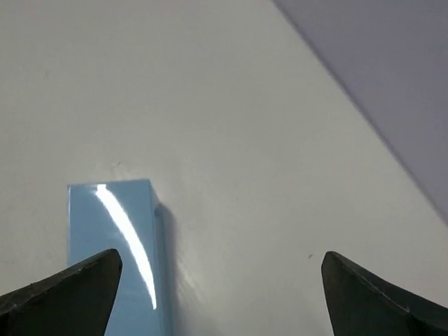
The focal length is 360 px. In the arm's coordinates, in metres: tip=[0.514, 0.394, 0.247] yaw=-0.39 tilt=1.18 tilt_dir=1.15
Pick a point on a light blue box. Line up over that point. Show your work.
Light blue box: pixel (118, 215)
Where the gripper would land: (211, 297)
Gap right in the image ≈ -0.079 m
Gap up in the image ≈ 0.059 m
Image right, in the arm's axes = (cos(yaw), sin(yaw)) = (cos(-0.39), sin(-0.39)) = (0.925, -0.380)
Image up, in the arm's axes = (-sin(yaw), cos(yaw)) = (0.380, 0.925)
Move = gap right · image right + gap up · image up = -0.079 · (0.925, -0.380) + 0.059 · (0.380, 0.925) = (-0.051, 0.085) m
New position = tip + move = (0.514, 0.394) + (-0.051, 0.085) = (0.463, 0.479) m
Length of the move = √((-0.051)² + 0.085²) = 0.099 m
Lined up to begin with (within 0.02 m)? 0.099 ≥ 0.02, so no
